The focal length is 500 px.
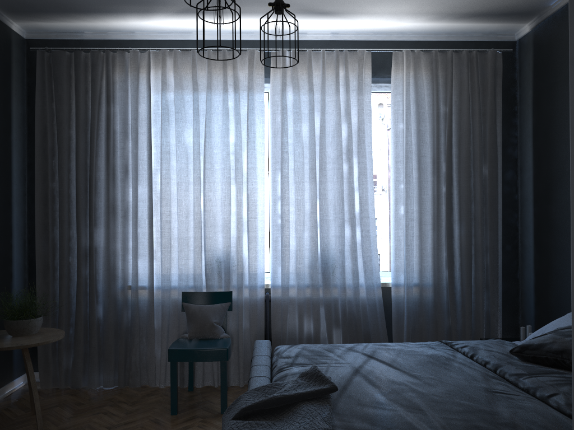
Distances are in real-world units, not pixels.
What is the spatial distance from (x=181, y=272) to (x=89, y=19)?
218 centimetres

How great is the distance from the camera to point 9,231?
399 centimetres

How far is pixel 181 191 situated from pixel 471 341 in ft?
8.00

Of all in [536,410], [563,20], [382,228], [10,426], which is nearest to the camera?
[536,410]

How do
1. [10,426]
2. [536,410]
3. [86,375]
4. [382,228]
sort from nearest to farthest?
[536,410], [10,426], [86,375], [382,228]

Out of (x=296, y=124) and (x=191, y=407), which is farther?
(x=296, y=124)

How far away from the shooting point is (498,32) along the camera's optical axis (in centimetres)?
435

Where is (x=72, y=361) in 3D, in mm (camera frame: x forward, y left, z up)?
(4061, 1752, -1133)

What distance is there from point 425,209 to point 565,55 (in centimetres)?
152

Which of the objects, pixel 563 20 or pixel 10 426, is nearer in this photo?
pixel 10 426

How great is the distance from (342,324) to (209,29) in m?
2.73

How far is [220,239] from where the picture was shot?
411cm

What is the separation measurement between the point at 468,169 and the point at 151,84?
8.94 feet

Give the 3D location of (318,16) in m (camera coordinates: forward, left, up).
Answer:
(3.99, -0.25, 1.66)

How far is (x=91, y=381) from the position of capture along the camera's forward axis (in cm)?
406

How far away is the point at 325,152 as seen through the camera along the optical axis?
4.10 metres

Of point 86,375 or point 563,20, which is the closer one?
point 563,20

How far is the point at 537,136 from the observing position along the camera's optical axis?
4.10 m

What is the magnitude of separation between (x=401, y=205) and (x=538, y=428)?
2555mm

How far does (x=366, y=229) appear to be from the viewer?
4.08 metres

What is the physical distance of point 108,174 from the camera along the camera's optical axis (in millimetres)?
4064

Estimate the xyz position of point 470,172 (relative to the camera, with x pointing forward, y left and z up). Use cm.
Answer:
(412, -152, 42)

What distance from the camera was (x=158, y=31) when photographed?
4.27 metres
